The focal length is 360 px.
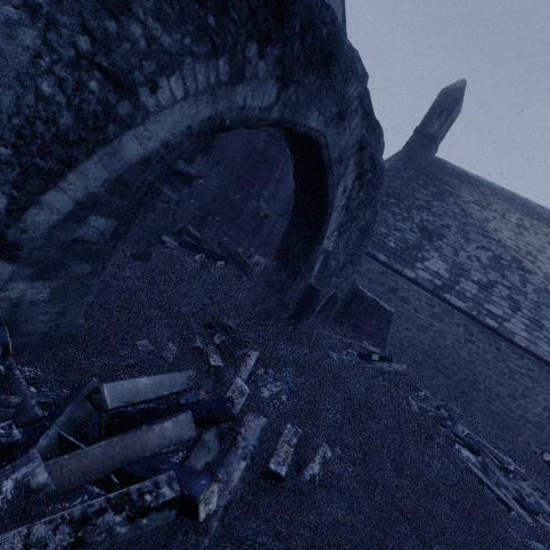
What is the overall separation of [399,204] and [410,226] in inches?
54.8

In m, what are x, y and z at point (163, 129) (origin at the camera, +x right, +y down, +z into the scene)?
(-0.98, -1.29, 3.18)

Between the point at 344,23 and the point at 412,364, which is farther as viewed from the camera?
the point at 344,23

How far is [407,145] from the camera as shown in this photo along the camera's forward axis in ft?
61.6

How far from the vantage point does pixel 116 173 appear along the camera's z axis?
308cm

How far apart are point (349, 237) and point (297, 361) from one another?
3153 mm

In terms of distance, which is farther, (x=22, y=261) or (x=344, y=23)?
(x=344, y=23)

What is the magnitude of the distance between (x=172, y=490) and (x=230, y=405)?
1.06m

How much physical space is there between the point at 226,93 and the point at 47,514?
11.5ft

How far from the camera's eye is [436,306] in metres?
13.0

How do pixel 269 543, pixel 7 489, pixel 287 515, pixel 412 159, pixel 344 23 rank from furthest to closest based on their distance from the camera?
pixel 412 159 → pixel 344 23 → pixel 287 515 → pixel 269 543 → pixel 7 489

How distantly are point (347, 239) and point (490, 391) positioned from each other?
321 inches

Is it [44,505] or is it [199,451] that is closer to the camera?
[44,505]

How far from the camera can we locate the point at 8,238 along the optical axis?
2730mm

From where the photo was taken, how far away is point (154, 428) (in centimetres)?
287

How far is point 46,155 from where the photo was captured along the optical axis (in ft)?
8.47

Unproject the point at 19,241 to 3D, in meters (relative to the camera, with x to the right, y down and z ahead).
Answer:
(-1.95, -0.26, 2.81)

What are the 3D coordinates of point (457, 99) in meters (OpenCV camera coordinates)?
(9.32, -8.99, 18.11)

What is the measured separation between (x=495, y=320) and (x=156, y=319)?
458 inches

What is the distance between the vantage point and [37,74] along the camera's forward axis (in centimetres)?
227

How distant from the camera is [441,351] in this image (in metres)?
12.9

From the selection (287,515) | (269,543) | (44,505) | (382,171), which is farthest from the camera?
(382,171)

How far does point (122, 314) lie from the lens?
449 centimetres
